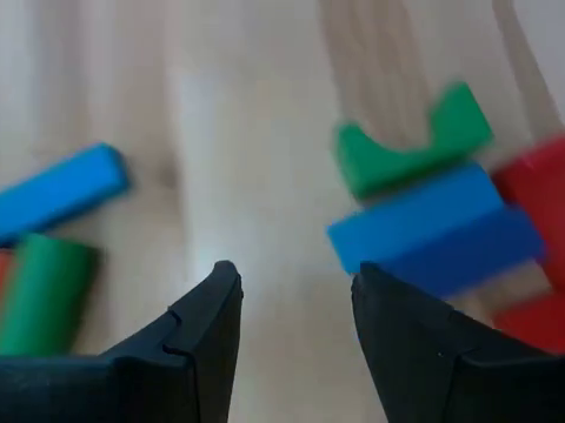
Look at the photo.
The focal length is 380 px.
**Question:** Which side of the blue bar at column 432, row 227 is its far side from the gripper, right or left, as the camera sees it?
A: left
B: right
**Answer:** B

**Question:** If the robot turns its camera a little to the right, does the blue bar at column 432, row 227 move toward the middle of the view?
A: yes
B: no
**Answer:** A

